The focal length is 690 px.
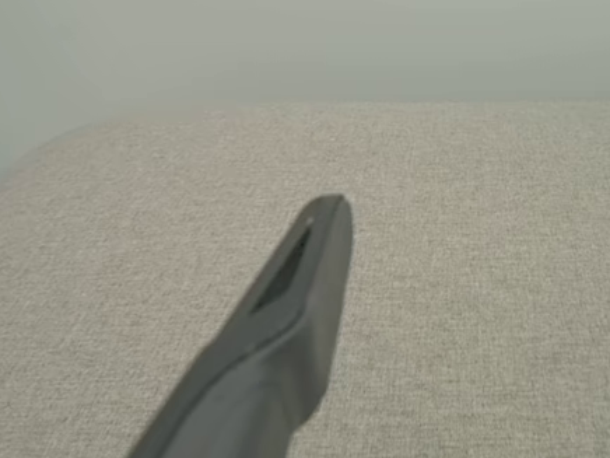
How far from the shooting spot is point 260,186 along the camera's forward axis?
1.387 ft

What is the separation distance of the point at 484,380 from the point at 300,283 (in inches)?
7.98

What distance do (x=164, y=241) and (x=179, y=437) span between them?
32.4 centimetres

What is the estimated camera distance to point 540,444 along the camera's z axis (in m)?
0.245

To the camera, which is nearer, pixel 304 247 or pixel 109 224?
pixel 304 247

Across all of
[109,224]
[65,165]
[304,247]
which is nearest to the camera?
[304,247]

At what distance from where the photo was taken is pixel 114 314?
0.352 m

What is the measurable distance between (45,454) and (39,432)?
0.041 feet

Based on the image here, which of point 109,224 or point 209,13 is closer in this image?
point 109,224

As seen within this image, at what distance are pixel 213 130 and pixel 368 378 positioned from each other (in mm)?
269

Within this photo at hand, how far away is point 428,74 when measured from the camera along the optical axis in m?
0.774

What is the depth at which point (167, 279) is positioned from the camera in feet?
1.196

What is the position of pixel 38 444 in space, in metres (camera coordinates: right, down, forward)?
(-0.095, 0.079, 0.300)

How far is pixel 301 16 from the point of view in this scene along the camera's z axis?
0.768m

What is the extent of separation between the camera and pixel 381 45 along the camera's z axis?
76.6cm

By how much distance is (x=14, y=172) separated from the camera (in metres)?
0.511

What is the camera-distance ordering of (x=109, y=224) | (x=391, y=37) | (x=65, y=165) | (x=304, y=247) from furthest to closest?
(x=391, y=37) → (x=65, y=165) → (x=109, y=224) → (x=304, y=247)

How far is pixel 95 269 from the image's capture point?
0.386 metres

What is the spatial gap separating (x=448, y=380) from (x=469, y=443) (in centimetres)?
3.0

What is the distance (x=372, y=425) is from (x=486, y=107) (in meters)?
0.284

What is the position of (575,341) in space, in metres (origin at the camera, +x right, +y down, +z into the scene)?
(0.112, 0.049, 0.278)

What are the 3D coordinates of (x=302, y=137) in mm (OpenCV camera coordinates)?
(0, -61, 473)

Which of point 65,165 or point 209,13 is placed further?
point 209,13
